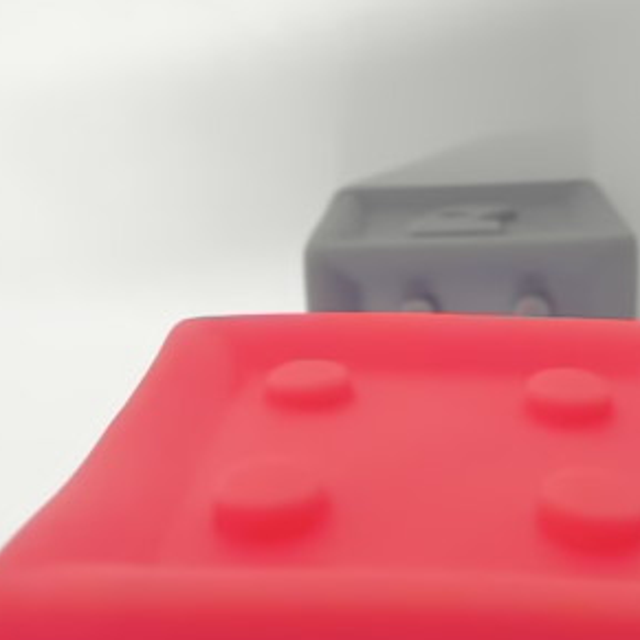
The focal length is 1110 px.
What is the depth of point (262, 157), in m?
0.23
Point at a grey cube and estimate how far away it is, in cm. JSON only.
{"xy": [526, 249], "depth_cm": 18.3}
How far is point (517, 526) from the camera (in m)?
0.07
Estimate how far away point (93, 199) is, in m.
0.23
